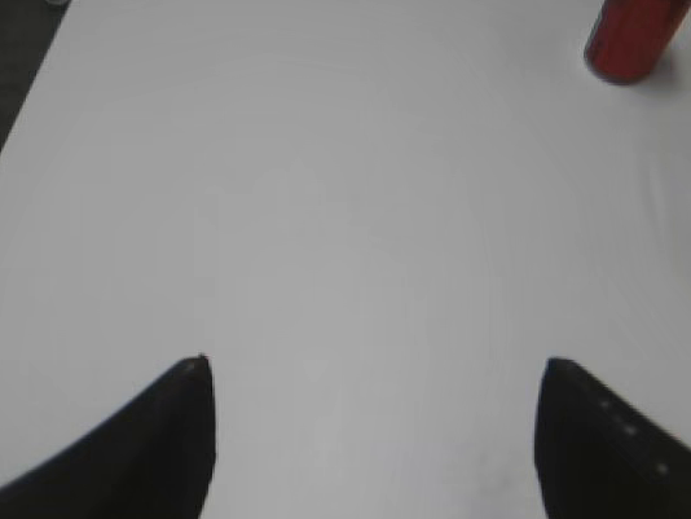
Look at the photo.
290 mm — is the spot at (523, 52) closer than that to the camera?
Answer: No.
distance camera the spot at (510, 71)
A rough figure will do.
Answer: Roughly 503 mm.
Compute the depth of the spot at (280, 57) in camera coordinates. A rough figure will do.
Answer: Roughly 512 mm.
